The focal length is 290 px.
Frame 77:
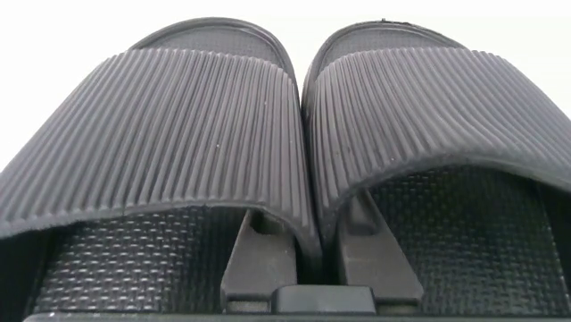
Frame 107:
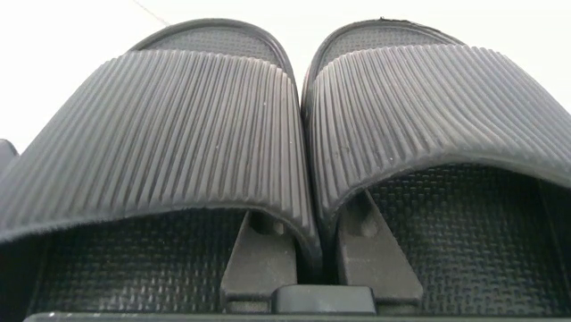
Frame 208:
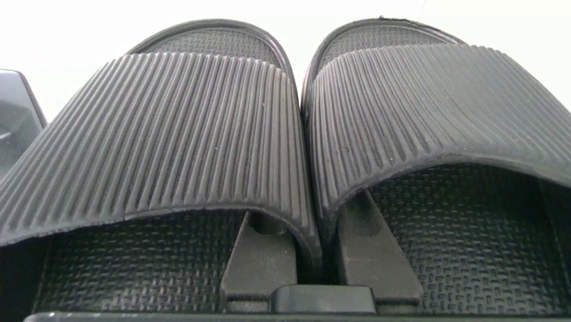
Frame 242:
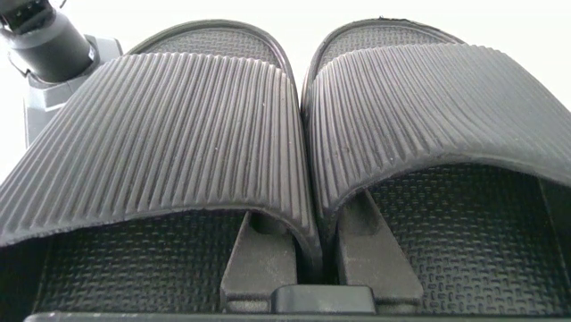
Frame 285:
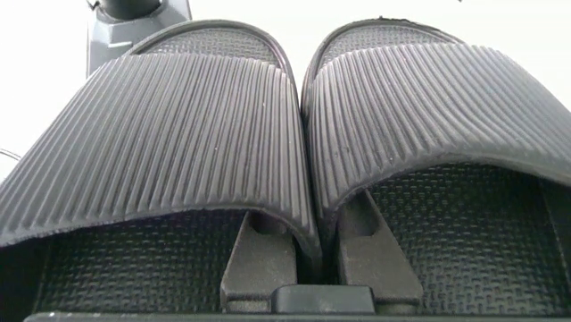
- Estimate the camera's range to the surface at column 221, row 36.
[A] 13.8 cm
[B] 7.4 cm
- A
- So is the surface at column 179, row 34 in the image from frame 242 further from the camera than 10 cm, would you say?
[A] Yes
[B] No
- A
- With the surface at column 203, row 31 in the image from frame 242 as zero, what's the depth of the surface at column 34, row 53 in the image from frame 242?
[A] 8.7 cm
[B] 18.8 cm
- B
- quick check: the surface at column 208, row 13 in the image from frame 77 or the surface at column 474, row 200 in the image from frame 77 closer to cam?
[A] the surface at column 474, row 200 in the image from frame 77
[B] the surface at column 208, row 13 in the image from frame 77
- A
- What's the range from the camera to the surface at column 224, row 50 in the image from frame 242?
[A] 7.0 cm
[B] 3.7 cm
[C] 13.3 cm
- C
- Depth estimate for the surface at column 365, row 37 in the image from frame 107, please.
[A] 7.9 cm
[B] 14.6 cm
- B
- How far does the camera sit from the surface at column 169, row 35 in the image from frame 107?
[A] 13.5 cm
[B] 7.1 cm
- A
